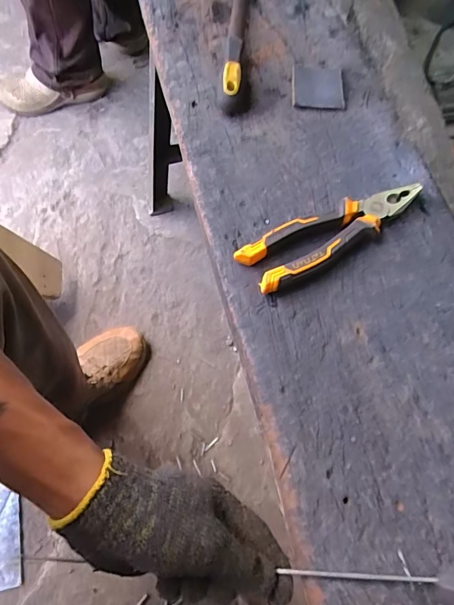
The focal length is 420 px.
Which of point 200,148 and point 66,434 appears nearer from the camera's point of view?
point 66,434

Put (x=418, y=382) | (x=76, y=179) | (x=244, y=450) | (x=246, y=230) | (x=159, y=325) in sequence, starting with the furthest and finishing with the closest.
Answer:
1. (x=76, y=179)
2. (x=159, y=325)
3. (x=244, y=450)
4. (x=246, y=230)
5. (x=418, y=382)

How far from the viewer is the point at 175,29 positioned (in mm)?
539

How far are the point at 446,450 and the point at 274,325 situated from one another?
171 millimetres

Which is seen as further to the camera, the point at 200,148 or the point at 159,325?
the point at 159,325

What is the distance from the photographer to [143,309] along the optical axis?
0.835 m

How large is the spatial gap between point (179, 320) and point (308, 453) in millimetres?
517

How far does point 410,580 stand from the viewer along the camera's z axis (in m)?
0.300

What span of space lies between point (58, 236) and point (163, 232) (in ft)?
0.728

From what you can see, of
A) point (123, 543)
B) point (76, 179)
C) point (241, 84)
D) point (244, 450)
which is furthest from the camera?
point (76, 179)

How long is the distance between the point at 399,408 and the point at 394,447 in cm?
3.2

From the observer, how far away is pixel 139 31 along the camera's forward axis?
1076 millimetres

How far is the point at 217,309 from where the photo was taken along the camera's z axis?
2.712 feet

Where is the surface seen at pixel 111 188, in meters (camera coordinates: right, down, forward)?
(-0.253, -0.250, 0.929)

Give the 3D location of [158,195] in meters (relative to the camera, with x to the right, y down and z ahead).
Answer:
(-0.145, -0.230, 0.906)

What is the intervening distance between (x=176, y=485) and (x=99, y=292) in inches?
24.31

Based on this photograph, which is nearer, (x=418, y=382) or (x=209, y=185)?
(x=418, y=382)

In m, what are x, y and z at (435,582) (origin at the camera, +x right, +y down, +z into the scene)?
(0.147, 0.197, 0.299)

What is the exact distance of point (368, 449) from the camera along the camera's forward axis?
1.112ft

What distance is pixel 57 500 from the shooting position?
0.264m

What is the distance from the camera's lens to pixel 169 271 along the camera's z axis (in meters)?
0.862

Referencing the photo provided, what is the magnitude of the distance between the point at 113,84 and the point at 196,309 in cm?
65.2

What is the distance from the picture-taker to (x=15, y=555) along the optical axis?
2.160ft
